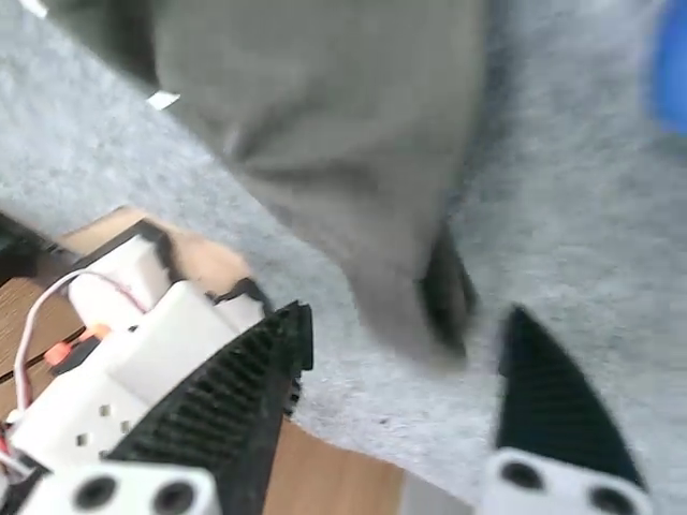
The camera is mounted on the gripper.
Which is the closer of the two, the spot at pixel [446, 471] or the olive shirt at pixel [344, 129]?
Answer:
the olive shirt at pixel [344, 129]
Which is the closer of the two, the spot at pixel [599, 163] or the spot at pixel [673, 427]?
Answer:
the spot at pixel [599, 163]
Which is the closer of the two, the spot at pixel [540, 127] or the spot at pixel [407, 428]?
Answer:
the spot at pixel [540, 127]
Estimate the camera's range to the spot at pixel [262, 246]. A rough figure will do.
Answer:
20 cm
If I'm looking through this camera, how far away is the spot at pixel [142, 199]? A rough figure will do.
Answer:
20 cm
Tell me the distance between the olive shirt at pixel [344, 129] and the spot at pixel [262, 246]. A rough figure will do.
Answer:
7 cm
